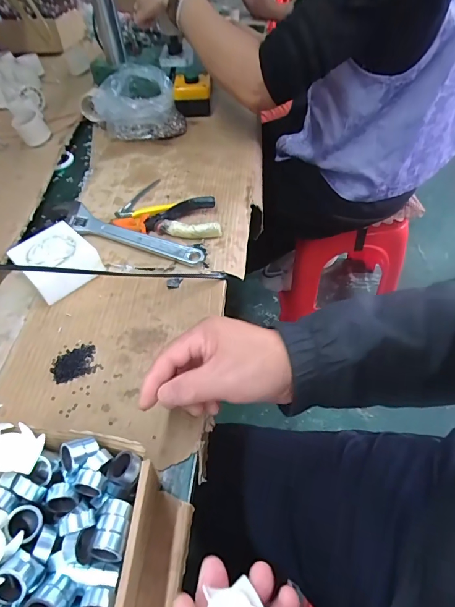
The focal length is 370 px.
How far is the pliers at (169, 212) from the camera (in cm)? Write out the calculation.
Edges: (114, 225), (214, 197)
Physical span across the view ~ 14.9 cm
Apparent span = sqrt((214 - 114)**2 + (225 - 197)**2) = 104 px
Distance from the camera = focal length * physical span / apparent span = 370 * 14.9 / 104 = 53.0 cm
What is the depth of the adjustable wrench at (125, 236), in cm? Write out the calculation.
Edges: (54, 207), (198, 264)
Physical span across the view ~ 21.6 cm
Apparent span = sqrt((198 - 54)**2 + (264 - 207)**2) = 155 px
Distance from the camera = focal length * physical span / apparent span = 370 * 21.6 / 155 = 51.6 cm
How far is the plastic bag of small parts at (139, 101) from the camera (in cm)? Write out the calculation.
Edges: (92, 101), (174, 101)
Physical span across the view ~ 15.7 cm
Apparent span = 174 - 92 = 82 px
Distance from the camera = focal length * physical span / apparent span = 370 * 15.7 / 82 = 70.8 cm
